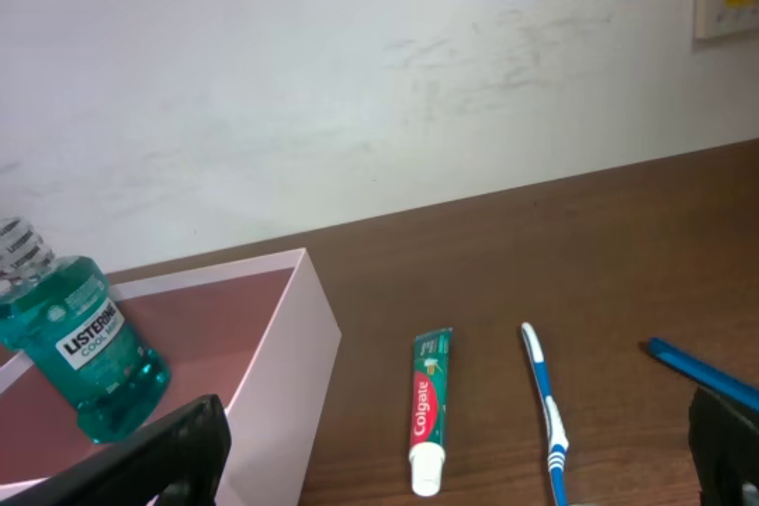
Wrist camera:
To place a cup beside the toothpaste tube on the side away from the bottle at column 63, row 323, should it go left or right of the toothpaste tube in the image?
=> right
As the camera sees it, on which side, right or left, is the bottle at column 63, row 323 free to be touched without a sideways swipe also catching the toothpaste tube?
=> left
